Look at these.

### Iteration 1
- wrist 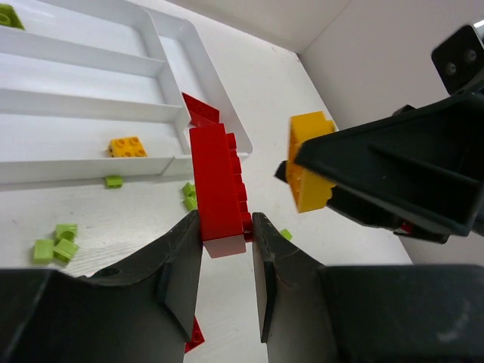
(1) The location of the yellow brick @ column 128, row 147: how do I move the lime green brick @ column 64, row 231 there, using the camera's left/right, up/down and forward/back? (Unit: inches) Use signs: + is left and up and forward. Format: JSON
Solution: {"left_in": -1.1, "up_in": 3.2, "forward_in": 2.8}

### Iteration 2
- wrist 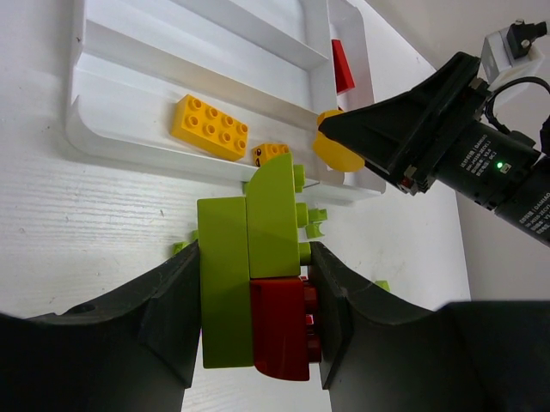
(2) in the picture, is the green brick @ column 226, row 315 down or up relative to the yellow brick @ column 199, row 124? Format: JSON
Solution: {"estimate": "down"}
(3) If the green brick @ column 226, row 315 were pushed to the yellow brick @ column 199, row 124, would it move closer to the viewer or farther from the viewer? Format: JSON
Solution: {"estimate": "farther"}
